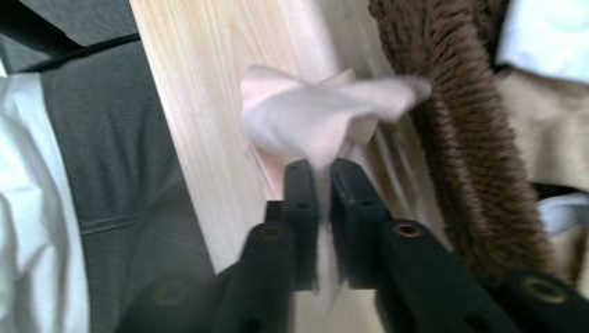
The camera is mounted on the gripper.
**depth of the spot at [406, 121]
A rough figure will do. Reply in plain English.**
I'd estimate 200 millimeters.

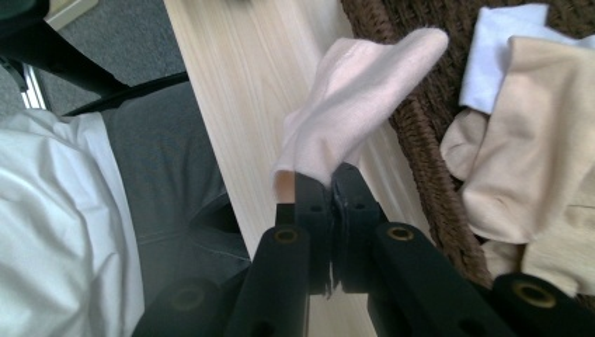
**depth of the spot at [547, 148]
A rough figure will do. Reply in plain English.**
I'd estimate 216 millimeters.

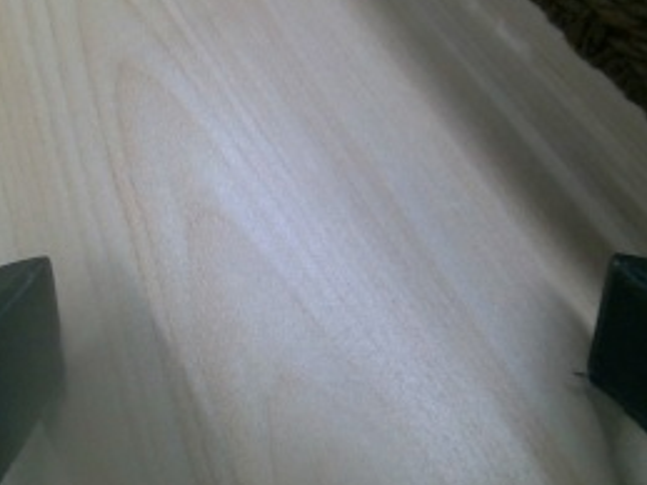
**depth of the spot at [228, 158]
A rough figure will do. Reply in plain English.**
I'd estimate 113 millimeters.

